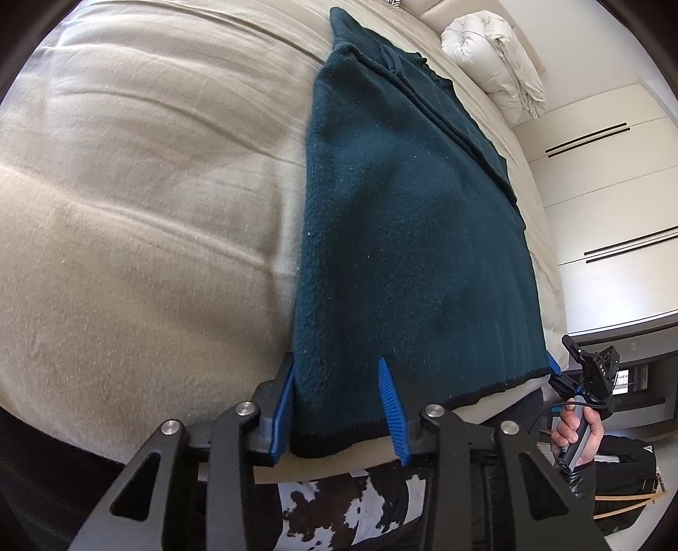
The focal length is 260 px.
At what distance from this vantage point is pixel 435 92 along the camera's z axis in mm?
287

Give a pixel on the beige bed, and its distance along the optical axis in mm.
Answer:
(140, 199), 74 mm

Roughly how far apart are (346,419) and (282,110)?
17.3cm

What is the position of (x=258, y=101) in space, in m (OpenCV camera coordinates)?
(-0.046, -0.109, 0.114)

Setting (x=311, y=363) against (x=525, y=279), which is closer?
(x=311, y=363)

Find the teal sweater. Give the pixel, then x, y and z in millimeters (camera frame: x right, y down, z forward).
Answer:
(407, 237), at (44, -34, 160)

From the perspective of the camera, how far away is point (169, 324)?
7.7cm

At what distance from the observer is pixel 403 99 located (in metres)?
0.215

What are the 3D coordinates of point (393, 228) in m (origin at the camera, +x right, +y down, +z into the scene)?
(0.034, -0.039, 0.154)

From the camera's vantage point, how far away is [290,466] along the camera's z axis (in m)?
0.098

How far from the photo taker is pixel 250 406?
7.4cm

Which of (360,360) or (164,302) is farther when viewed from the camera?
(360,360)

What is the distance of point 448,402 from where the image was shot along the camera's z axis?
0.159m

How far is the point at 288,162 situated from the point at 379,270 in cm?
7.7

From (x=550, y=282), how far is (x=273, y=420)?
809 mm

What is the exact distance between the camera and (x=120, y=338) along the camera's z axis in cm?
6.4

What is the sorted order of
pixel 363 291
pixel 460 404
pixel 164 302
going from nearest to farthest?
1. pixel 164 302
2. pixel 363 291
3. pixel 460 404

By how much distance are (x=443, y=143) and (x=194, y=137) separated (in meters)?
0.261

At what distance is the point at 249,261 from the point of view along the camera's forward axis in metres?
0.102
